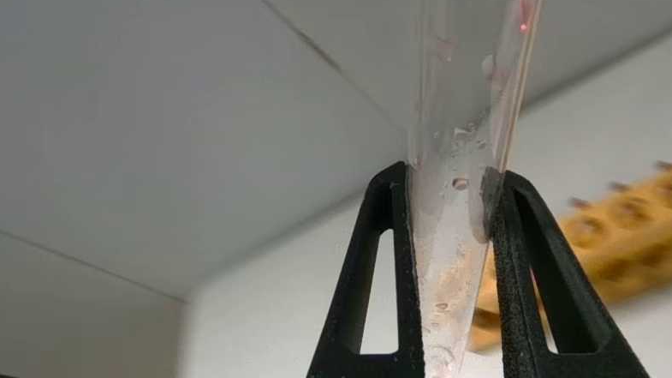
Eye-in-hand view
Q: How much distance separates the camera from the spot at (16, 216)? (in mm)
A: 634 millimeters, roughly.
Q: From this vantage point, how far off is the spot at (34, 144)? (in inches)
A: Around 22.0 inches.
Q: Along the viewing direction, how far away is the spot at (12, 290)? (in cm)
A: Maybe 73.9 centimeters.
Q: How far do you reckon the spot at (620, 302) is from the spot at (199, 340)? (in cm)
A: Approximately 51.8 centimeters.
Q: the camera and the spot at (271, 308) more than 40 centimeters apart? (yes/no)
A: yes
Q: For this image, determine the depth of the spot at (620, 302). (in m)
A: It's 0.392 meters away.
